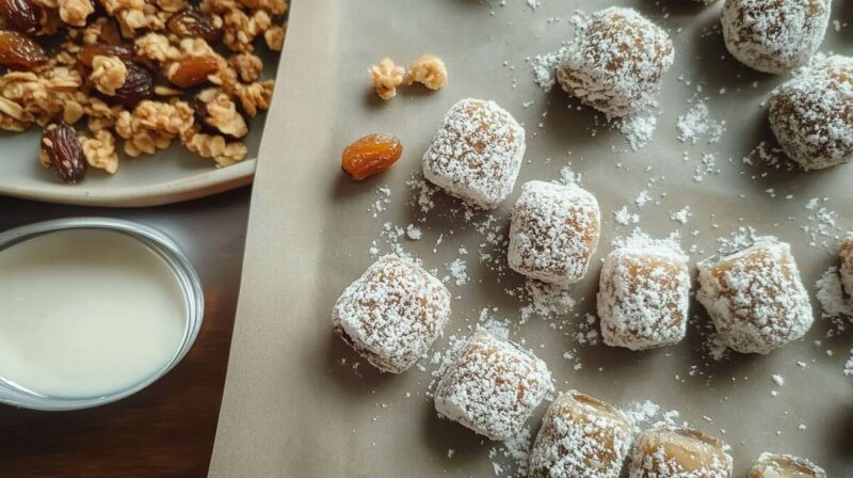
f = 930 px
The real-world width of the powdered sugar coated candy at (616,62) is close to 2.7 cm.
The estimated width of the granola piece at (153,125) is 1.4 cm.
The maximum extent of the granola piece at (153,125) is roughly 2.1 cm.
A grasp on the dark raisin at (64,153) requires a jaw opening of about 0.9 cm.
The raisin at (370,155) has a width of 1.0 cm.
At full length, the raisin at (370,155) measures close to 1.7 cm.
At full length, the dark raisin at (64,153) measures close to 1.7 cm.
